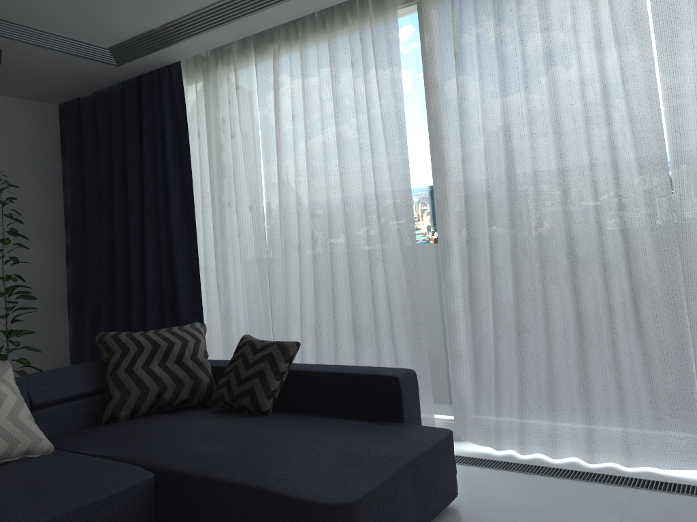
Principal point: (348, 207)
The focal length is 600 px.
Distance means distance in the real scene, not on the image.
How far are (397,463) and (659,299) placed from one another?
55.3 inches

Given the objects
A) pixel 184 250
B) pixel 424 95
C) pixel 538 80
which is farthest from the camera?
pixel 184 250

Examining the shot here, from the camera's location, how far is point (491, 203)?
308cm

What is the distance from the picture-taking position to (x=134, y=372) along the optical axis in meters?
3.06

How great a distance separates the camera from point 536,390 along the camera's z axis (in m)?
2.95

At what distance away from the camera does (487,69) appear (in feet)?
10.3

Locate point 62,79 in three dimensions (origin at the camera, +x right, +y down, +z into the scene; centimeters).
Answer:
(-217, -97, 456)

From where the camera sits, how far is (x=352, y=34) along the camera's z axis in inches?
143

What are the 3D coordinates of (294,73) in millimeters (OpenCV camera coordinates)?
(-351, -874, 3904)

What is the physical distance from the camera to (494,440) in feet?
9.97

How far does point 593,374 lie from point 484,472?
0.68m

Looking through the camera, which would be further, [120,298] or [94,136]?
[94,136]

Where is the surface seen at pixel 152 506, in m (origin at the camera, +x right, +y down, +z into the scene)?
(-0.73, 1.11, 2.23)

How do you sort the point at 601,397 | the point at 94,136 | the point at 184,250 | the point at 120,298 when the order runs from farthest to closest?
1. the point at 94,136
2. the point at 120,298
3. the point at 184,250
4. the point at 601,397

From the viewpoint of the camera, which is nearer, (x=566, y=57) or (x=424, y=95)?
(x=566, y=57)

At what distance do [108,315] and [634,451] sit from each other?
3.82 m

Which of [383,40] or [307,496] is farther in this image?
[383,40]

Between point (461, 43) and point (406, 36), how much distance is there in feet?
1.69

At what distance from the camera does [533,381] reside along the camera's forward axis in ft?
9.69

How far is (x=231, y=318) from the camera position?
13.7 ft

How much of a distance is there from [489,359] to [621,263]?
81cm

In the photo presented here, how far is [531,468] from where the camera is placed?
2787mm

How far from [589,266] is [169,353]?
2.16 m
